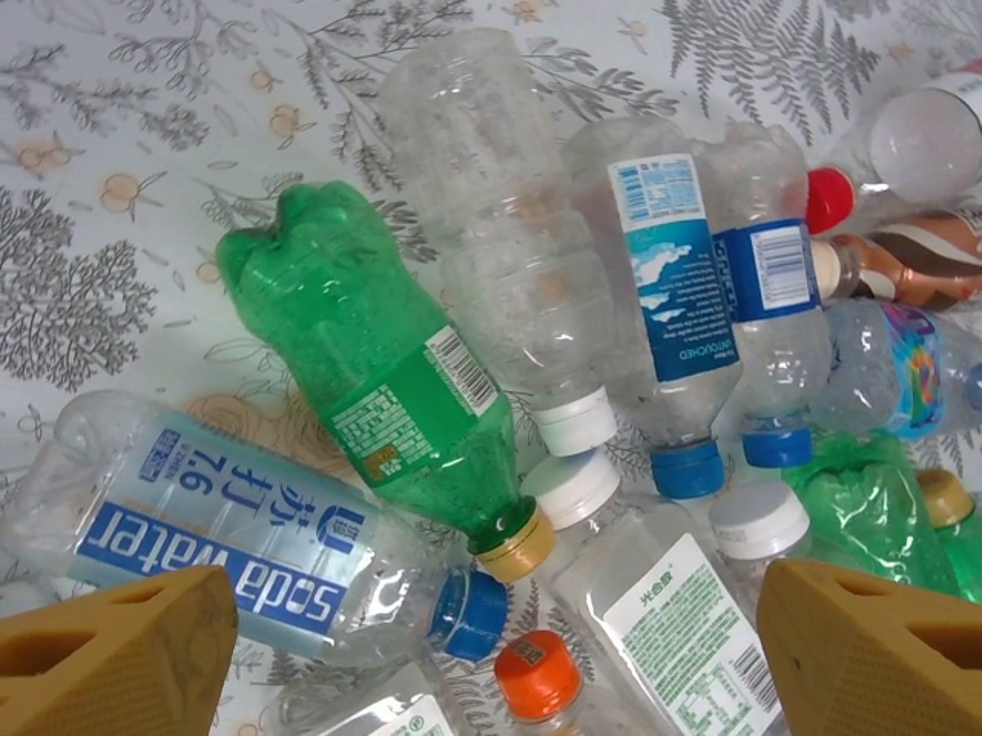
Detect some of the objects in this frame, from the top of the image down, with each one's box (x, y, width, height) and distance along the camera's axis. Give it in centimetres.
- clear plastic bottle: [377, 29, 240, 426], 21.6 cm
- clear plastic bottle: [807, 60, 175, 175], 32.1 cm
- clear plastic bottle: [563, 117, 178, 381], 24.1 cm
- clear plastic bottle: [697, 123, 135, 345], 26.2 cm
- colorful label plastic bottle: [608, 153, 130, 229], 24.0 cm
- green plastic bottle: [216, 182, 338, 401], 19.8 cm
- colorful label plastic bottle: [713, 219, 108, 103], 26.1 cm
- clear plastic bottle: [810, 299, 172, 141], 28.7 cm
- colorful label plastic bottle: [879, 304, 66, 136], 29.5 cm
- colorful label plastic bottle: [328, 325, 171, 163], 19.9 cm
- clear plastic bottle: [0, 391, 508, 276], 17.1 cm
- colorful label plastic bottle: [69, 412, 310, 244], 18.6 cm
- green plastic bottle: [783, 434, 176, 161], 27.2 cm
- clear plastic bottle: [523, 451, 261, 285], 24.5 cm
- clear plastic bottle: [709, 480, 152, 129], 25.7 cm
- colorful label plastic bottle: [603, 535, 178, 201], 25.1 cm
- clear plastic bottle: [494, 630, 167, 106], 22.4 cm
- orange cap bottle: [494, 630, 89, 91], 22.4 cm
- clear plastic bottle: [264, 652, 212, 84], 21.2 cm

